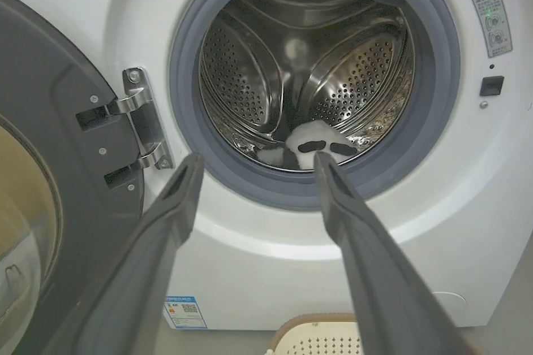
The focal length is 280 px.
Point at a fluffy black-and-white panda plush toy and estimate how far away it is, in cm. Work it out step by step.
Position in the image: (315, 138)
Edge pixels: (258, 158), (345, 137)
Span in pixels = sqrt((345 - 258)**2 + (158 - 137)**2) = 89 px
Actual span ~ 16.4 cm
Distance = focal length * actual span / span in pixels = 280 * 16.4 / 89 = 51.6 cm
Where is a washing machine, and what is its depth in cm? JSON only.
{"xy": [157, 54], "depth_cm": 32.4}
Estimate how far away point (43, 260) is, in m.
0.255
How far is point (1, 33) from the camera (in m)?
0.223
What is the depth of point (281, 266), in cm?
44.4
